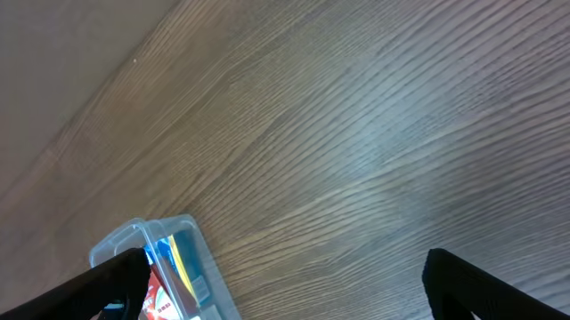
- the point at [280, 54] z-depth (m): 0.384
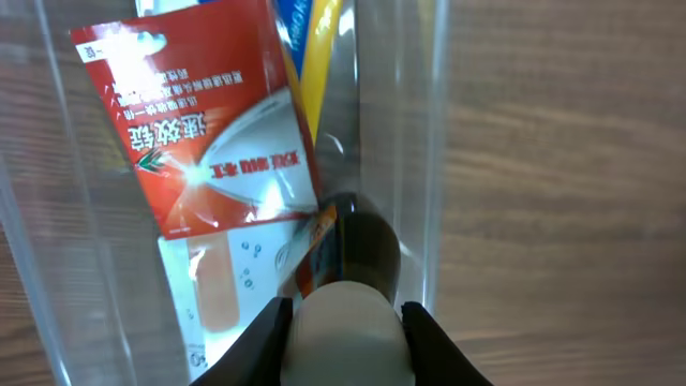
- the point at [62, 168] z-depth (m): 0.192
